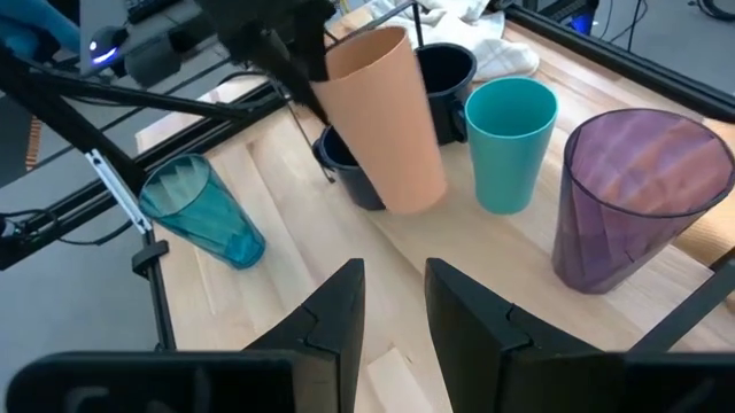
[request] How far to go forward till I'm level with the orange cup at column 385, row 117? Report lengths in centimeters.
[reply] 16.6 cm
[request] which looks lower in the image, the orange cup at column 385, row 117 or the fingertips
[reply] the fingertips
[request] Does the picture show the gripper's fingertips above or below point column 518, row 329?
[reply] above
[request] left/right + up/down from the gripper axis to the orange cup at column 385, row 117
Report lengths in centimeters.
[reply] 0.3 cm to the right, 2.5 cm up
